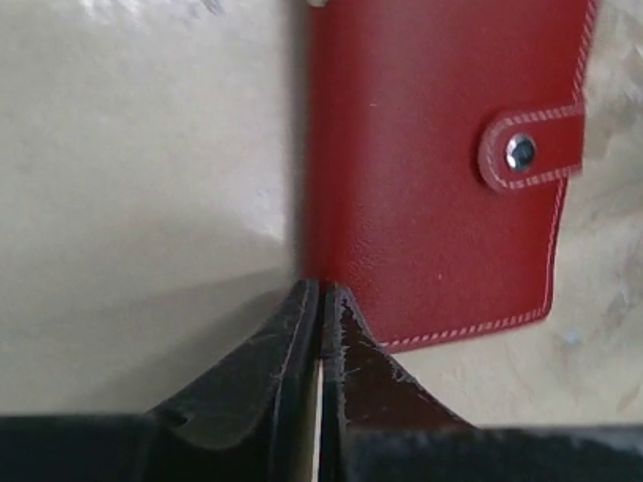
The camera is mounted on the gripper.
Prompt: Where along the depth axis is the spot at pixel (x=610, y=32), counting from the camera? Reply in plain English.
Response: The estimated depth of the spot at pixel (x=610, y=32) from the camera is 7.4 inches.

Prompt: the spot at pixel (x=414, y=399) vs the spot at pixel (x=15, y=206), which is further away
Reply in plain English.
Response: When the spot at pixel (x=414, y=399) and the spot at pixel (x=15, y=206) are compared by camera distance, the farther is the spot at pixel (x=15, y=206).

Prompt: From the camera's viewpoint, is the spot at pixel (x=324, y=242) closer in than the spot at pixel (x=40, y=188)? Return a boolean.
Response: False

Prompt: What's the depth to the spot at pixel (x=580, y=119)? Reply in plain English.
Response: In this image, the depth of the spot at pixel (x=580, y=119) is roughly 6.1 inches.

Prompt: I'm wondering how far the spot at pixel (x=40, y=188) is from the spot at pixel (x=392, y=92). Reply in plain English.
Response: The distance from the spot at pixel (x=392, y=92) to the spot at pixel (x=40, y=188) is 3.1 inches.

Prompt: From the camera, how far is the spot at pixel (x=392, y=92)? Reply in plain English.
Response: Looking through the camera, the spot at pixel (x=392, y=92) is about 5.4 inches away.

